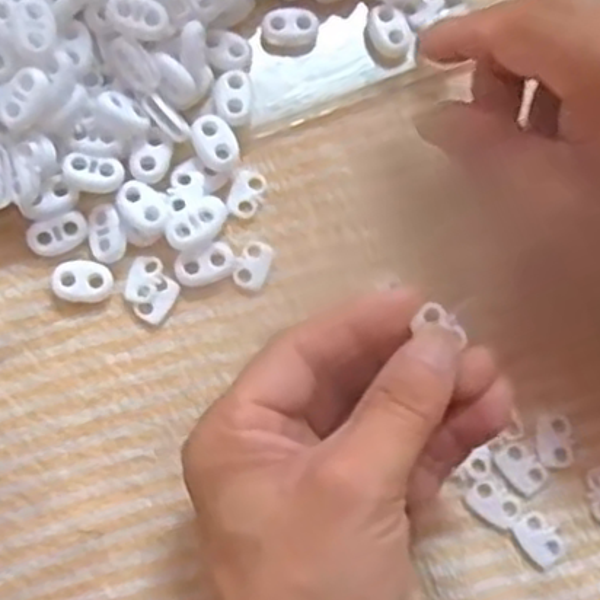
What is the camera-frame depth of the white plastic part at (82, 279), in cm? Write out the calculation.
Edge pixels: (50, 281), (114, 281)
True size across the line of sight: about 2.4 cm
Apparent size = 114 - 50 = 64 px
Focal length: about 930 px
Depth = focal length * true size / apparent size = 930 * 2.4 / 64 = 34.9 cm
